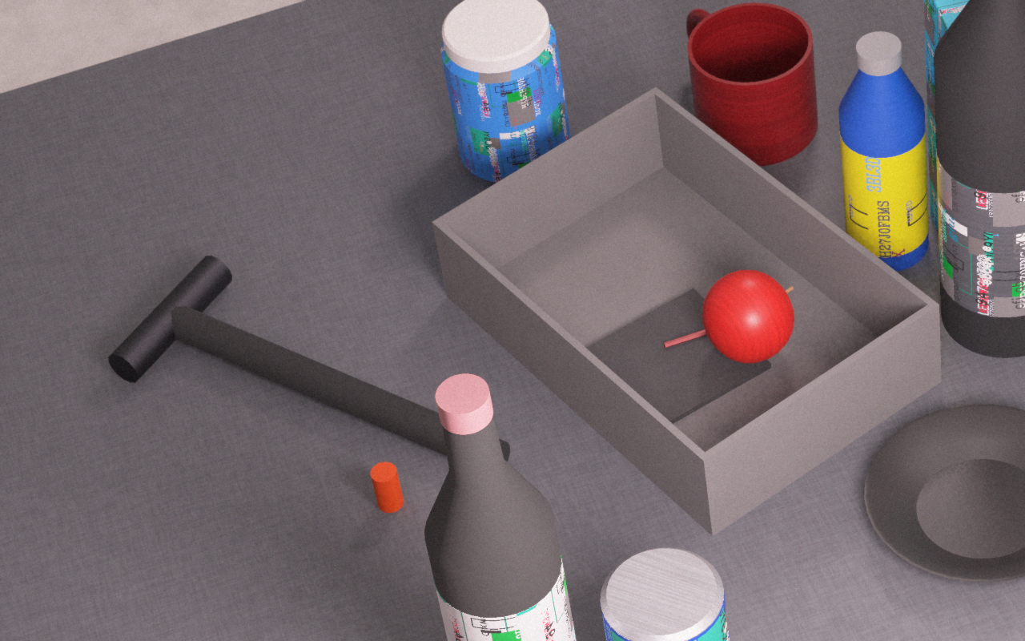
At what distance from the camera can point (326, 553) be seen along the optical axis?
1937 mm

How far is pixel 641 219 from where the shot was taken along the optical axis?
6.938 ft

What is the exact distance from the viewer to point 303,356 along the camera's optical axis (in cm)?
203.2

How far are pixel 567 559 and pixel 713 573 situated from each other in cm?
18.3

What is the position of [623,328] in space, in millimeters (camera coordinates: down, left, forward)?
(5, -77, 2035)

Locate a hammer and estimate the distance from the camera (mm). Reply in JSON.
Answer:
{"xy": [266, 360], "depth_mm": 2035}

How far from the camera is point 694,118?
207.5cm

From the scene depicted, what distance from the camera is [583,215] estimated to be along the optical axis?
2.125 metres

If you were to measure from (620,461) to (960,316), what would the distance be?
0.822 feet

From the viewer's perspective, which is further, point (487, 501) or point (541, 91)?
point (541, 91)

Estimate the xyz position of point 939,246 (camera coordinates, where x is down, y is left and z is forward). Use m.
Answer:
(-0.050, -0.287, 1.961)

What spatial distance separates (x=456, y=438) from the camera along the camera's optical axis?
1.615 meters

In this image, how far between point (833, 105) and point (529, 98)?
23.9 centimetres

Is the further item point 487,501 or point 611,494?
point 611,494

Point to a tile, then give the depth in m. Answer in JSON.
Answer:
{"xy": [673, 367], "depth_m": 2.004}

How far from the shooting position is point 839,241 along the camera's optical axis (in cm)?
198.0

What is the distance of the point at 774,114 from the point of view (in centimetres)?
210.8

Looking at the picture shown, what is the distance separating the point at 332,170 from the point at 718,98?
30.2 centimetres

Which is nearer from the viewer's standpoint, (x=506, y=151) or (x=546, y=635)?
(x=546, y=635)
